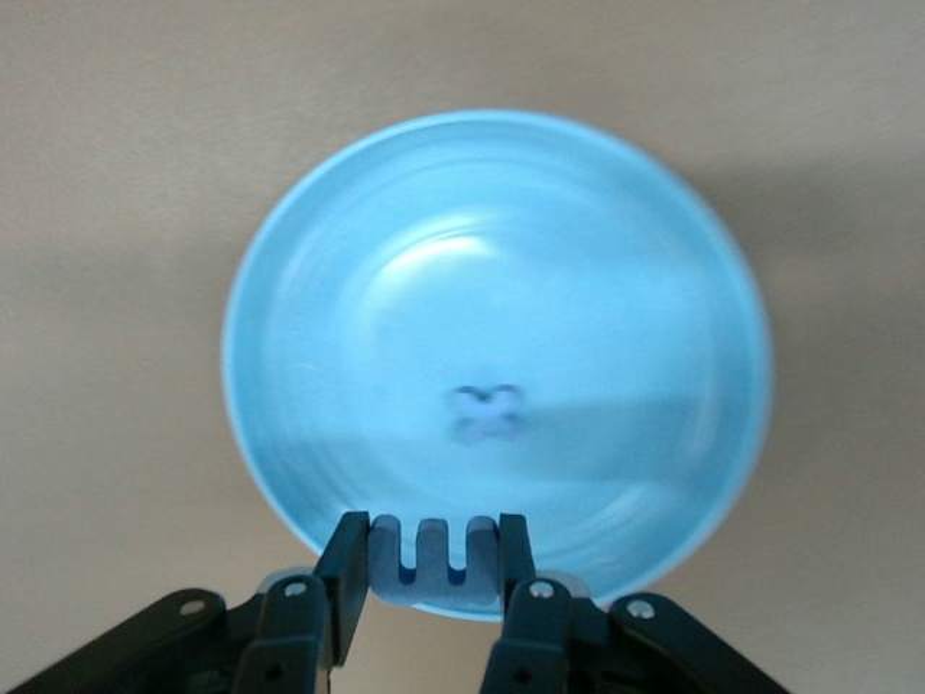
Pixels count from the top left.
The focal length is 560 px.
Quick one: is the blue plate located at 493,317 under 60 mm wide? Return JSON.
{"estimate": false}

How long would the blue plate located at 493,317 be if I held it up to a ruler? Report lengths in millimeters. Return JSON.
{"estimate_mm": 195}

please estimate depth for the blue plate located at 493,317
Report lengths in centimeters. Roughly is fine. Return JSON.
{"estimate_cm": 22}

